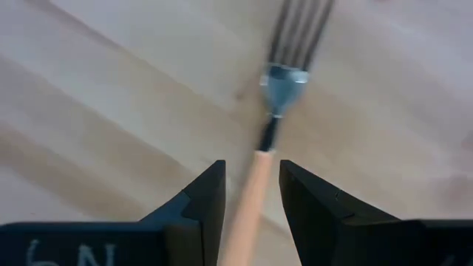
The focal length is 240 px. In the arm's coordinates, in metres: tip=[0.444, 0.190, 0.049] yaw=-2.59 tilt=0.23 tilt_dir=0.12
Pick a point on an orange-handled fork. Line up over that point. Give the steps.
Orange-handled fork: at (260, 174)
Spot straight below the gripper: (266, 144)
Gap right in the image ~ -0.003 m
Gap up in the image ~ -0.020 m
Image right, in the arm's axes = (cos(yaw), sin(yaw)) = (cos(-2.59), sin(-2.59)) = (-0.852, -0.524)
Image up, in the arm's axes = (-sin(yaw), cos(yaw)) = (0.524, -0.852)
Move = gap right * image right + gap up * image up = -0.003 * (-0.852, -0.524) + (-0.020) * (0.524, -0.852) = (-0.008, 0.019) m
New position = tip + move = (0.444, 0.190) + (-0.008, 0.019) = (0.436, 0.209) m
Length of the move = sqrt((-0.008)**2 + 0.019**2) = 0.021 m
Already lined up (within 0.02 m)? 0.021 >= 0.02, so no
